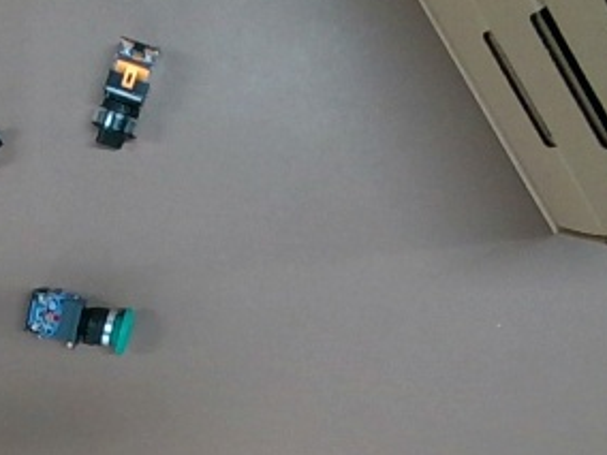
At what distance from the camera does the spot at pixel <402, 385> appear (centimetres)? 67.2cm.
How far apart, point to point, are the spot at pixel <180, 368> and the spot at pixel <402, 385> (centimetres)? 17.8cm.
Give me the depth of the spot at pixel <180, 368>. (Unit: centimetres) 64.7cm.
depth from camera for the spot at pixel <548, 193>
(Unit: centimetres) 64.3cm.
